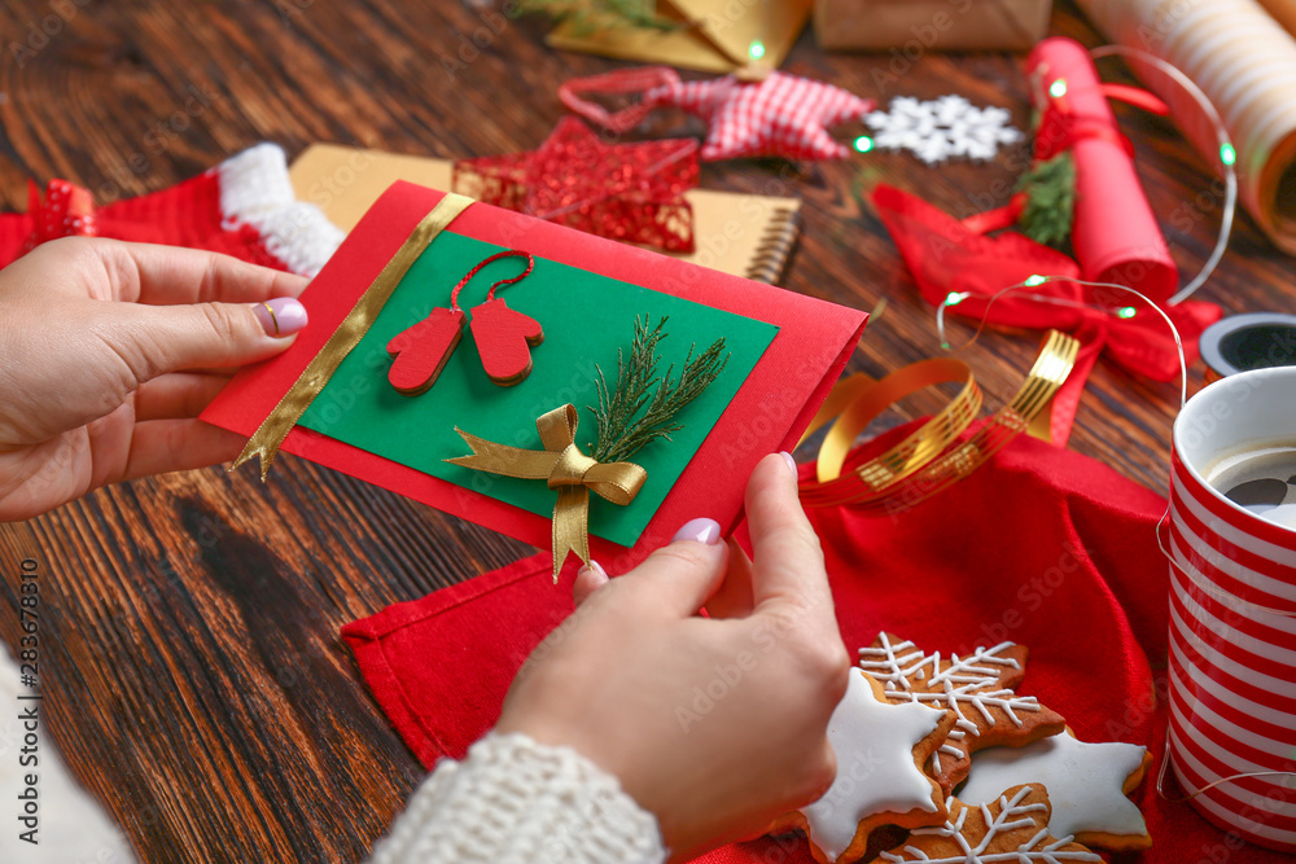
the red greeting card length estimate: 177 mm.
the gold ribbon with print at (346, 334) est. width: 8 mm.
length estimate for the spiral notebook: 222 mm.
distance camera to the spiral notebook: 579 mm.
